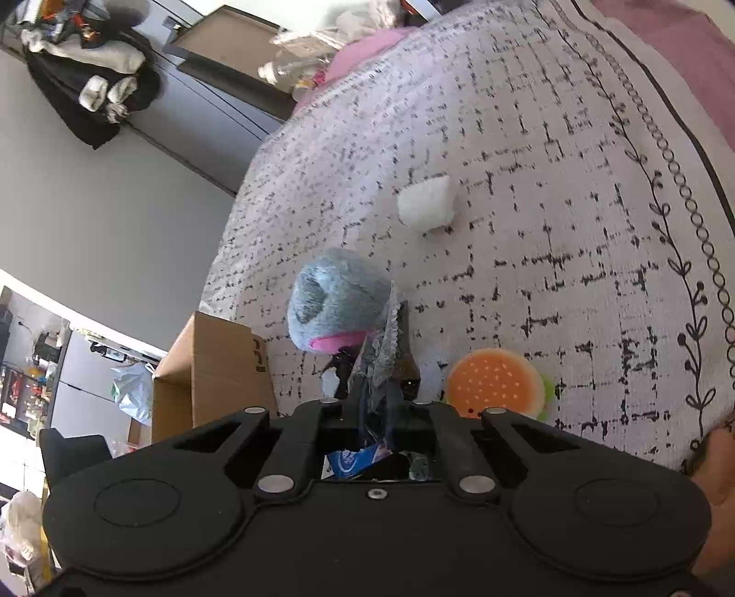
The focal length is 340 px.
**How far away from the viewer does the surface at x=601, y=401 sit? Tell me briefly.**
About 14.9 centimeters from the camera.

**depth from camera for the surface at x=494, y=148
Tell me briefly.**
I'd say 26.2 centimeters.

**between the surface at x=448, y=419 and the surface at x=490, y=289 which is further from camera
Tell me briefly.**
The surface at x=490, y=289 is further away.

**Could you figure out which of the surface at x=535, y=326 and the surface at x=99, y=428 is farther away? Tell me briefly.**
I'd go with the surface at x=99, y=428.

**The surface at x=99, y=428 from the surface at x=490, y=289, distance? Tell me briefly.**
267.6 centimeters or so.

**what is distance of the surface at x=444, y=513 to the camera
Tell me briefly.**
Estimated at 4.9 centimeters.

